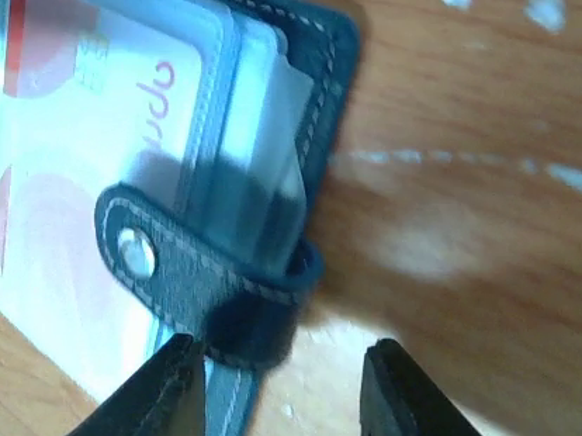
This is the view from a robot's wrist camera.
* **the point at <152, 183> camera depth:** 4.0 inches
* **camera-to-point at <301, 33> distance:** 3.5 inches
* **camera-to-point at <333, 232> distance:** 4.0 inches
* **the point at <28, 342> distance to camera:** 6.8 inches
* **line length the point at <301, 33> to the point at <336, 270>:** 1.7 inches
* **distance the point at <172, 162> to the point at <28, 342>:** 4.2 inches
